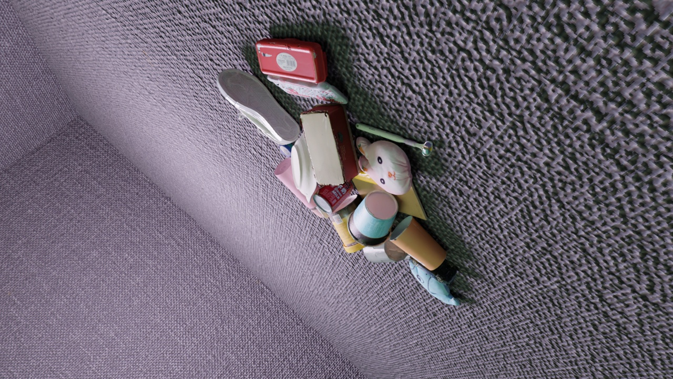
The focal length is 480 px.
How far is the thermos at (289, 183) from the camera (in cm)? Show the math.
Edges: (284, 158), (322, 217)
Real size across the view ~ 19.6 cm
Apparent size = sqrt((322 - 284)**2 + (217 - 158)**2) = 70 px
Depth = focal length * real size / apparent size = 480 * 19.6 / 70 = 134.4 cm
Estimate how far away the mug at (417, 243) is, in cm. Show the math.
Edges: (397, 224), (442, 262)
Real size across the view ~ 13.8 cm
Apparent size = sqrt((442 - 397)**2 + (262 - 224)**2) = 59 px
Depth = focal length * real size / apparent size = 480 * 13.8 / 59 = 112.3 cm
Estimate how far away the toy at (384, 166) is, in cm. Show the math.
Edges: (357, 137), (410, 189)
Real size across the view ~ 15.6 cm
Apparent size = sqrt((410 - 357)**2 + (189 - 137)**2) = 74 px
Depth = focal length * real size / apparent size = 480 * 15.6 / 74 = 101.2 cm
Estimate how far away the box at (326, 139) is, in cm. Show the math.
Edges: (319, 105), (341, 184)
Real size across the view ~ 17.6 cm
Apparent size = sqrt((341 - 319)**2 + (184 - 105)**2) = 82 px
Depth = focal length * real size / apparent size = 480 * 17.6 / 82 = 103.0 cm
